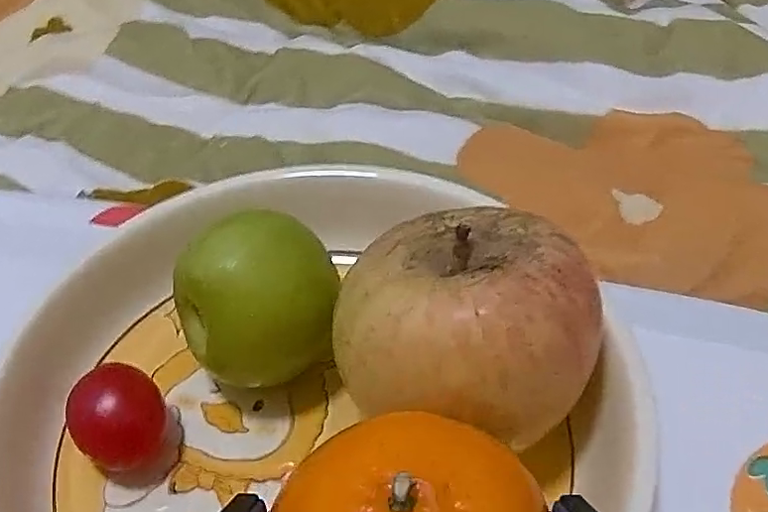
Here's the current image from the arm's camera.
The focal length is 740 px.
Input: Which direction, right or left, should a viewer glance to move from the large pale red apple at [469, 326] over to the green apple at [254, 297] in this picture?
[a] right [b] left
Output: b
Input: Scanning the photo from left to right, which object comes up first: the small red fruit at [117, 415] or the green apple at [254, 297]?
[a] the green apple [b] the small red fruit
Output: b
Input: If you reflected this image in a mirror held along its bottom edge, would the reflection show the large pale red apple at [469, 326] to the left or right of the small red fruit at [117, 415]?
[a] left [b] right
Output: b
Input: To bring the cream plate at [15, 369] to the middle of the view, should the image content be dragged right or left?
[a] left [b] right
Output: b
